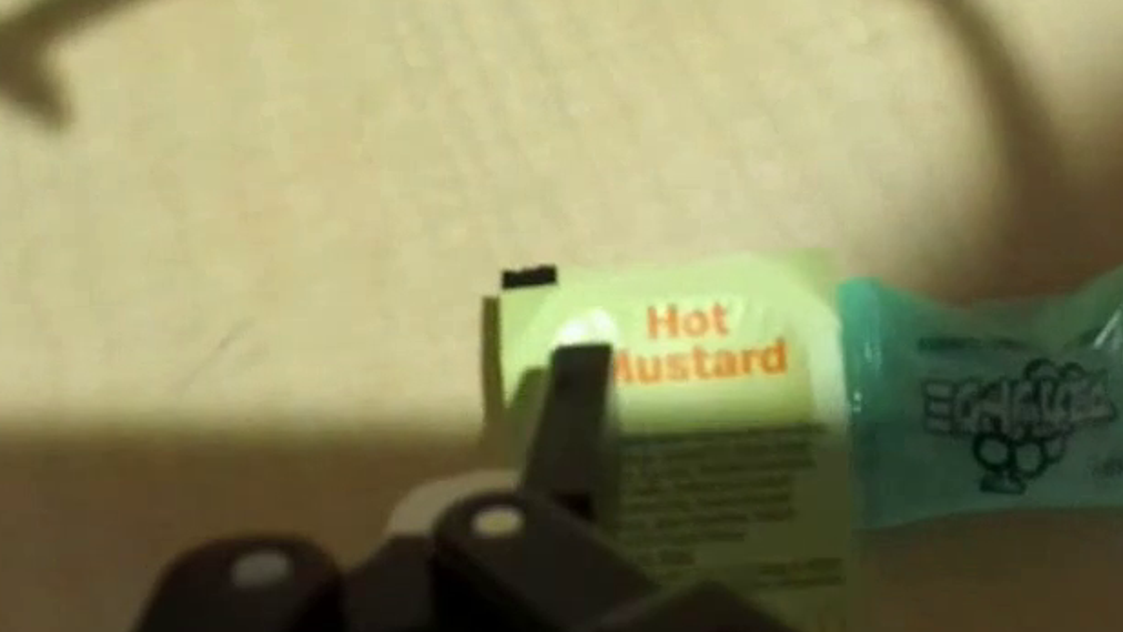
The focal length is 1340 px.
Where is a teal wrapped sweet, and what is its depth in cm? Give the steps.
Position in the image: (1040, 407)
Endpoints: (1022, 302), (1039, 508)
Span in the image = √((1039 − 1022)² + (508 − 302)²) = 207 px
Physical span ≈ 3.0 cm
Depth = focal length × physical span / span in the image = 1340 × 3.0 / 207 = 19.4 cm
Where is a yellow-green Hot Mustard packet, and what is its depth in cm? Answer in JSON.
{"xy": [723, 479], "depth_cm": 17.8}
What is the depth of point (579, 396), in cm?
14.0
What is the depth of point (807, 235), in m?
0.207
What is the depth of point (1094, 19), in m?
0.218
